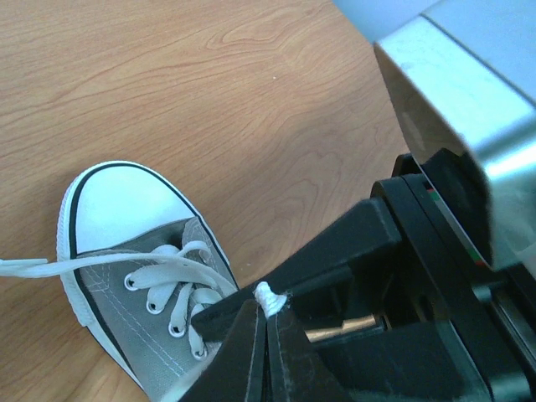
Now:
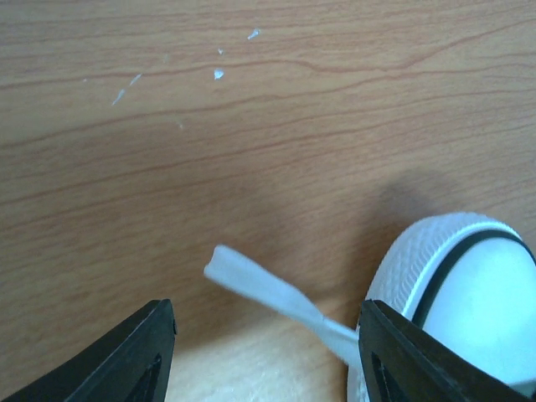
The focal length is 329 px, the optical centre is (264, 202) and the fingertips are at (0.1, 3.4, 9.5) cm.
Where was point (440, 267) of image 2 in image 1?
[74, 196]
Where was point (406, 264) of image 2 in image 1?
[62, 206]
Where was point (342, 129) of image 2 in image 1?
[12, 150]
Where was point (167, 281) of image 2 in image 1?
out of view
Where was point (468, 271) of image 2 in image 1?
[89, 190]
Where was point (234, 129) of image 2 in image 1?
out of view
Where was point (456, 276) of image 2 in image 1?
[83, 195]
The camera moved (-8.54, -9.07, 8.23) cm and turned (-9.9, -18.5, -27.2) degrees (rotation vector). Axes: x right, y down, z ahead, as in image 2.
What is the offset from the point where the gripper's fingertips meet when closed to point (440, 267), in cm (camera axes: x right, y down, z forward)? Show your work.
In image 1: (74, 196)
Lens distortion: small
With the camera's turn undone = (74, 196) rotated by (9.9, 18.5, 27.2) degrees = (223, 87)
Parallax in x = 223 − 440 = -217 px
Pixels from centre = 223 − 264 = -41 px
Depth = (focal length × move right − pixels from centre × move ahead) ÷ parallax = (329 × (-8.54) − (-41) × 8.23) ÷ (-217) = (-2809.66 − (-337.43)) ÷ (-217) = -2472.23 ÷ (-217) = 11.4 cm
Right of the camera = (x − centre x) × depth ÷ focal length = (440 − 264) × 11.4 ÷ 329 = 6.1 cm
Down from the camera = (y − centre y) × depth ÷ focal length = (267 − 202) × 11.4 ÷ 329 = 2.3 cm
Offset = (right, down, depth) − fingertips = (6.1, 2.3, 11.4) − (0.1, 3.4, 9.5) = (6.0, -1.1, 1.9) cm
Between the fingers? no
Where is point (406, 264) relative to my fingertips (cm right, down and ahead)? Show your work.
In image 1: (62, 206)
Lens distortion: small
With the camera's turn undone = (62, 206) rotated by (9.9, 18.5, 27.2) degrees = (211, 92)
Parallax in x = 211 − 406 = -195 px
Pixels from centre = 211 − 264 = -53 px
Depth = (focal length × move right − pixels from centre × move ahead) ÷ parallax = (329 × (-8.54) − (-53) × 8.23) ÷ (-195) = (-2809.66 − (-436.19)) ÷ (-195) = -2373.47 ÷ (-195) = 12.2 cm
Right of the camera = (x − centre x) × depth ÷ focal length = (406 − 264) × 12.2 ÷ 329 = 5.3 cm
Down from the camera = (y − centre y) × depth ÷ focal length = (264 − 202) × 12.2 ÷ 329 = 2.3 cm
Offset = (right, down, depth) − fingertips = (5.3, 2.3, 12.2) − (0.1, 3.4, 9.5) = (5.2, -1.1, 2.7) cm
Between the fingers? no
